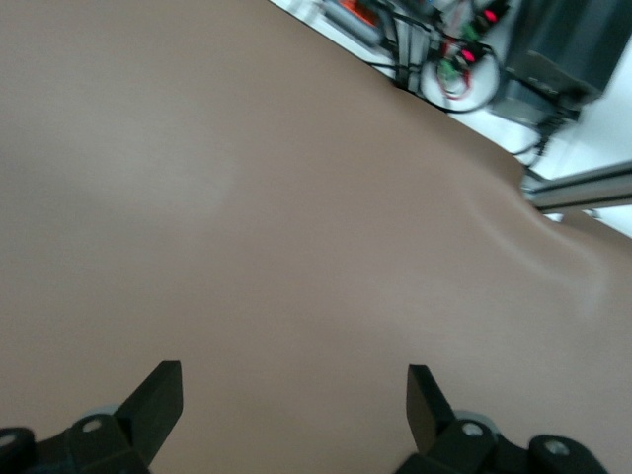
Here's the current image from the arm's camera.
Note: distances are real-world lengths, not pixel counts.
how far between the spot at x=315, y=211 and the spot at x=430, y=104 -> 238 millimeters.
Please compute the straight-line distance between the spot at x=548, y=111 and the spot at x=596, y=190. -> 160 millimeters.
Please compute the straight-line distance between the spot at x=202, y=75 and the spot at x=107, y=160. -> 179 millimeters.
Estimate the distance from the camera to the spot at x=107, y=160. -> 524 millimeters.
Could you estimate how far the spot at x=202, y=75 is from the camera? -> 542 millimeters.
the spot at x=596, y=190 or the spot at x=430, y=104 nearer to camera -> The spot at x=596, y=190.
